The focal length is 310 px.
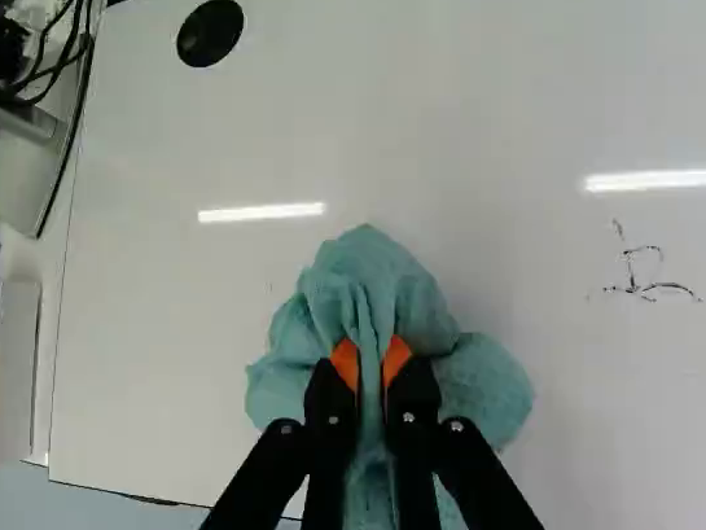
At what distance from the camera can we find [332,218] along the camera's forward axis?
29.4 centimetres

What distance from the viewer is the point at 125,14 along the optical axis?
44.1 cm

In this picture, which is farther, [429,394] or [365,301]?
[365,301]

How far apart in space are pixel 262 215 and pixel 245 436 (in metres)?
0.209

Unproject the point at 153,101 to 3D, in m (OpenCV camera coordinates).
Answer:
(-0.235, -0.191, 0.391)

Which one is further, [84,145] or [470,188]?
[84,145]

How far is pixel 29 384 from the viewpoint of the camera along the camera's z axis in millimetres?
394

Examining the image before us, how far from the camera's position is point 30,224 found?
467 millimetres

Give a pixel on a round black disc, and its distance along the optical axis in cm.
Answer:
[209,33], 38.7 cm

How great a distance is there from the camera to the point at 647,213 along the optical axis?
0.222 m

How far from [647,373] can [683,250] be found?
9.3cm

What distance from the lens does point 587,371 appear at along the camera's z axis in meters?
0.211

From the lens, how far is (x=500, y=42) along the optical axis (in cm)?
28.4

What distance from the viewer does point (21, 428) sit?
38.3 centimetres

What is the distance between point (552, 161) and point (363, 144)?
16.2 cm

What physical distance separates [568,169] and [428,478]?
0.255 m

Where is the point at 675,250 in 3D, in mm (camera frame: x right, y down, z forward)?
(234, -11, 211)

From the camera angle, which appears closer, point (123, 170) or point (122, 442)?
point (122, 442)
